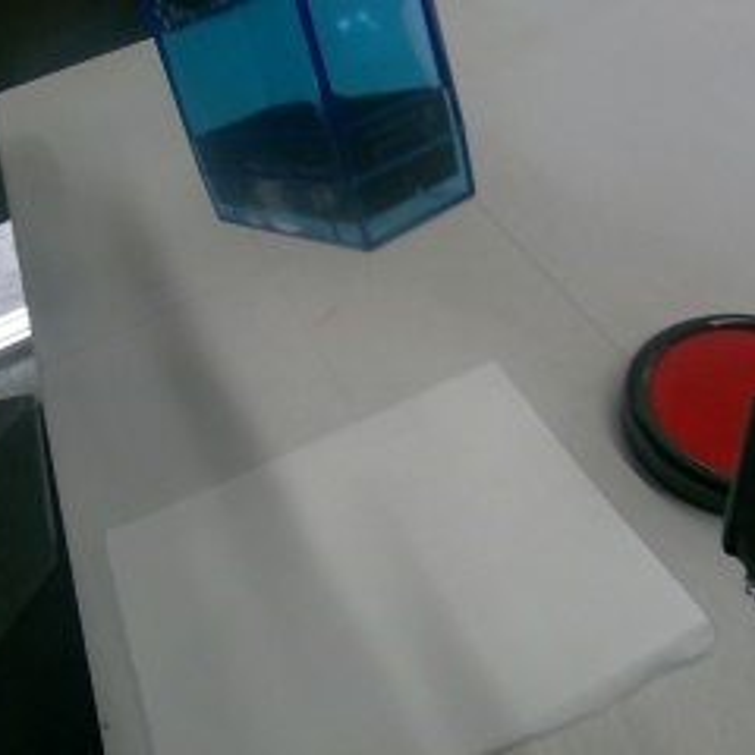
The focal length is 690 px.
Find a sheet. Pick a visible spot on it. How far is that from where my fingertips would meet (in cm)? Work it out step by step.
Where the fingertips would meet: at (376, 416), depth ≈ 11.2 cm
Sheet: at (397, 552), depth ≈ 20.7 cm
Ahead = object depth − fingertip depth = 20.7 − 11.2 = 9.5 cm
Right of the fingertips ≈ 1.4 cm
Down from the fingertips ≈ 4.7 cm
Total distance = √(ahead² + right² + down²) = √(9.5² + 1.4² + 4.7²) = 10.7 cm
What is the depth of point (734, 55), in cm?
32.4
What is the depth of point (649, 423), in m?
0.20
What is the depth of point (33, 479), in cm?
8.2
